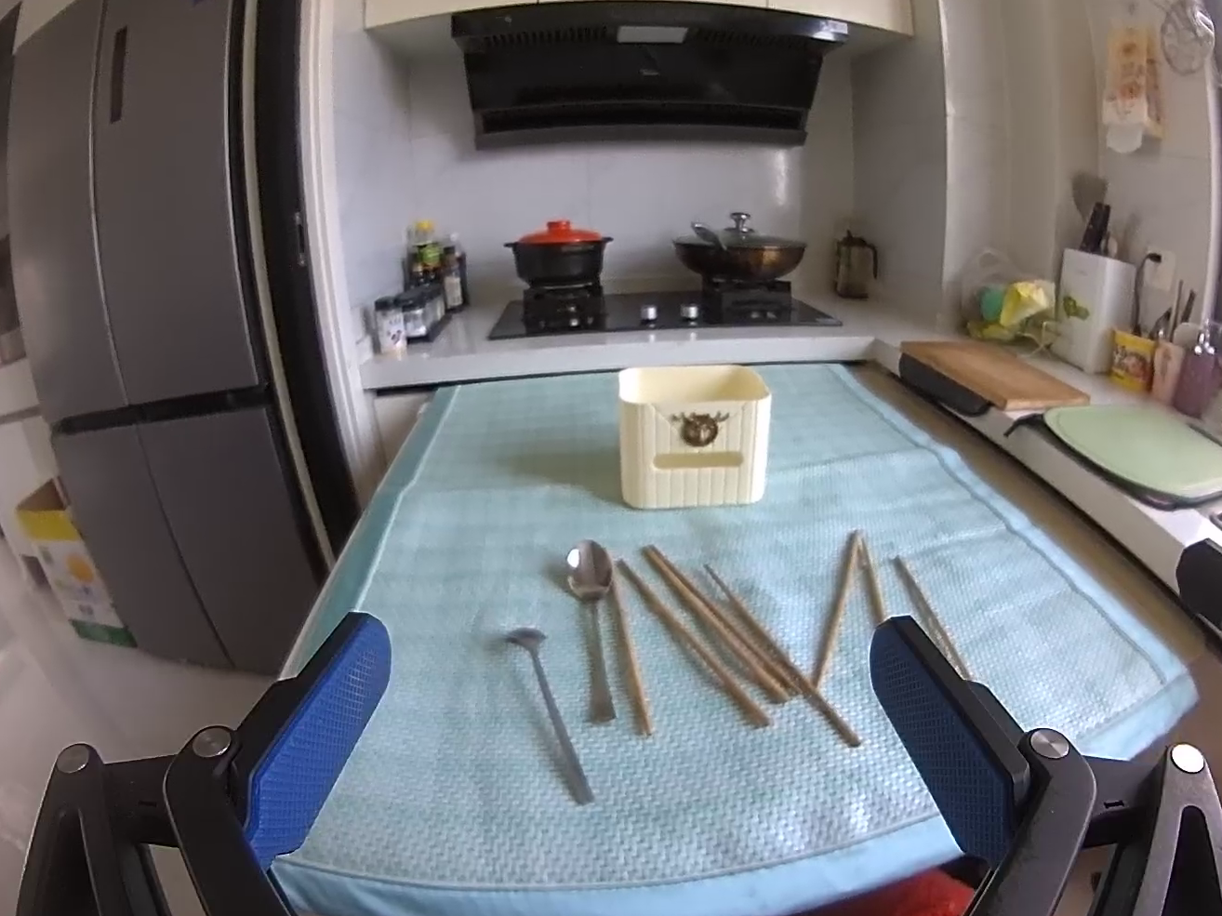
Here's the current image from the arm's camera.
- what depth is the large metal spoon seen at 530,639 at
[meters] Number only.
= 0.451
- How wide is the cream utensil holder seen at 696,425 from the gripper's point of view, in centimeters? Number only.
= 15.6
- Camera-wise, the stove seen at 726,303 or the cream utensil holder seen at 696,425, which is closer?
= cream utensil holder
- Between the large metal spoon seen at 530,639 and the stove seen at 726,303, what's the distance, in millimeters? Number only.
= 998
